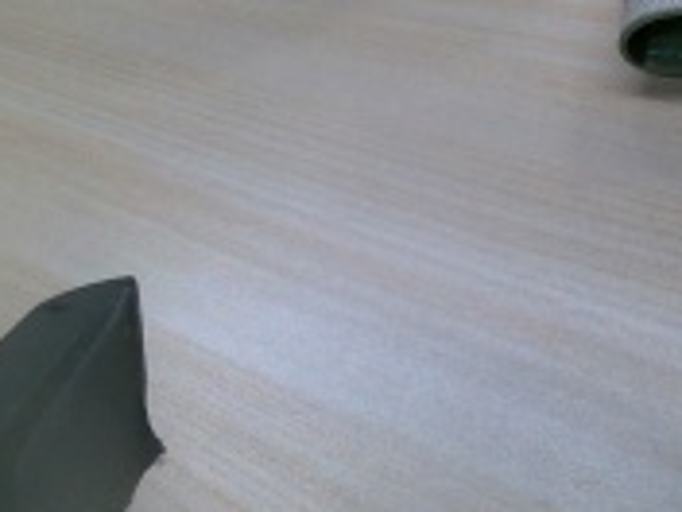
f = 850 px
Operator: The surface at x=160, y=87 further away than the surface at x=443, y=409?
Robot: Yes.
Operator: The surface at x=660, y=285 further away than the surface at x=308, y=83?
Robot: No.
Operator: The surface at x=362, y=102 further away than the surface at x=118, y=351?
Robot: Yes.
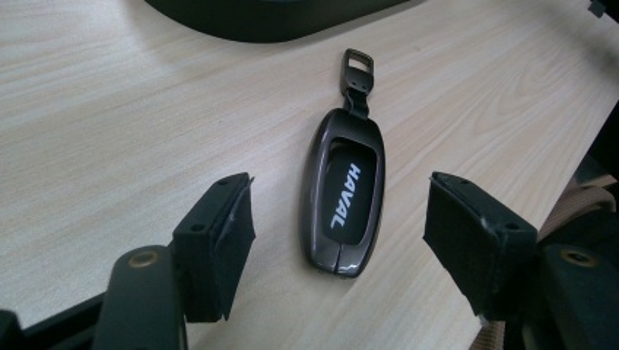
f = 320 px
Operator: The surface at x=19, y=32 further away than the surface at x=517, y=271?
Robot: Yes.
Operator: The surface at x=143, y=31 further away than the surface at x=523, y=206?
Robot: No.
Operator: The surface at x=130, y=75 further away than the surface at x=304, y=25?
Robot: No.
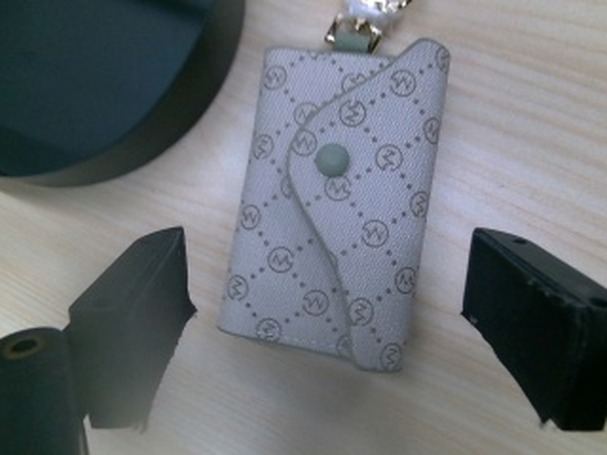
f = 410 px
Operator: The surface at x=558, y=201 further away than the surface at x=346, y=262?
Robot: Yes.
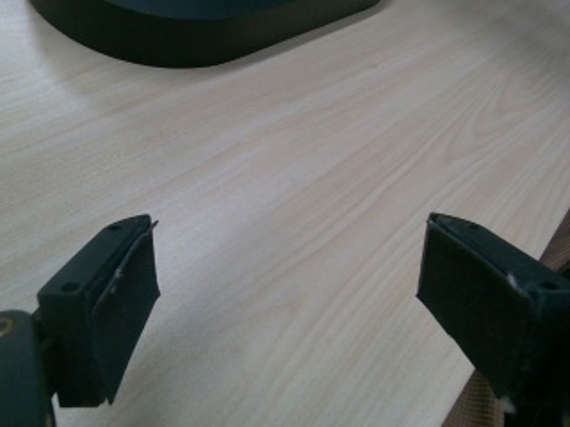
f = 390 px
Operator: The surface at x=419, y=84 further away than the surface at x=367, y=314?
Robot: Yes.
